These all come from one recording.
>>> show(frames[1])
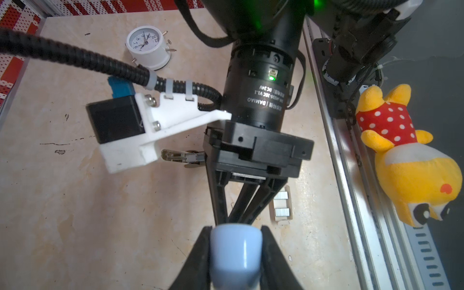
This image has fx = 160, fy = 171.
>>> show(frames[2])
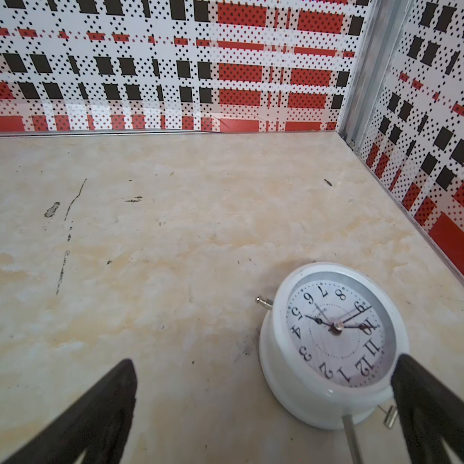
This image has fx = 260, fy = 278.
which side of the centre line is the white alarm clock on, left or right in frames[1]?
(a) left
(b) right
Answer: (a)
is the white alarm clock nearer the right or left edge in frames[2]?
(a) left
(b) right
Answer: (b)
